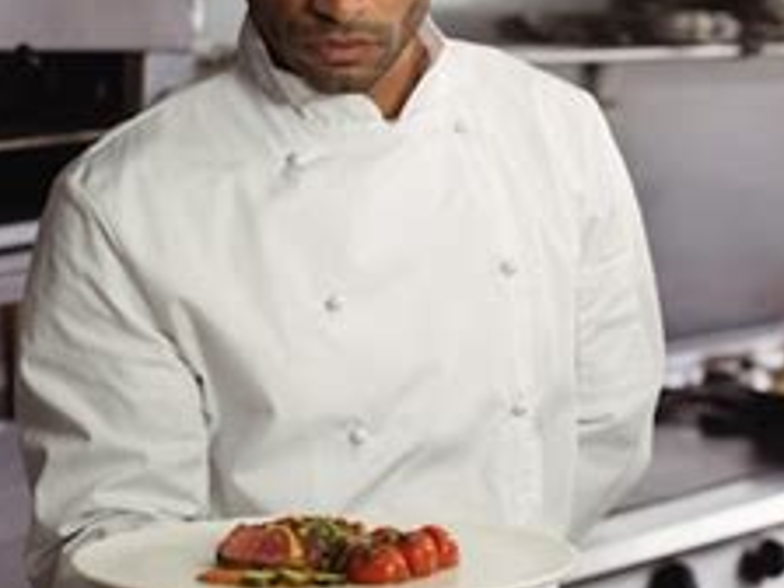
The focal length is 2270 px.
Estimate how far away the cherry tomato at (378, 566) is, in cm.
176.4
